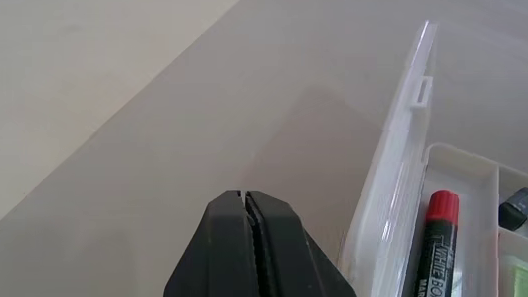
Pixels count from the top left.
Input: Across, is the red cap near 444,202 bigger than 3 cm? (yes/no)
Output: no
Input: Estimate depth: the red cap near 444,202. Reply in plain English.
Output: Roughly 22.5 cm from the viewpoint.
